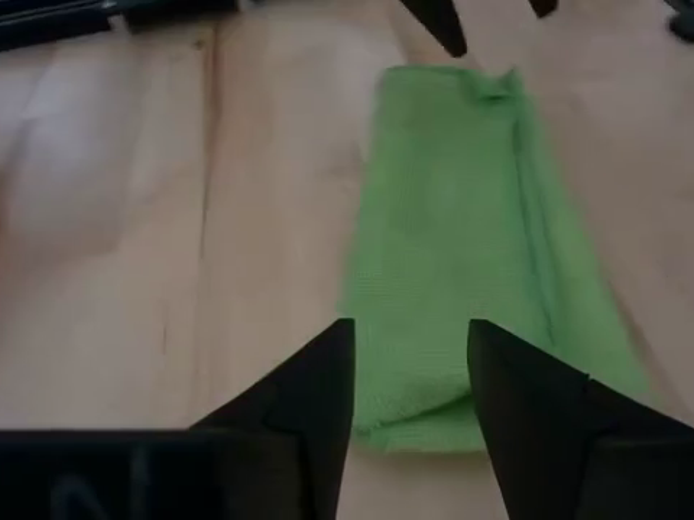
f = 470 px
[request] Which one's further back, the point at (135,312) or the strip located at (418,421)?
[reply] The point at (135,312)
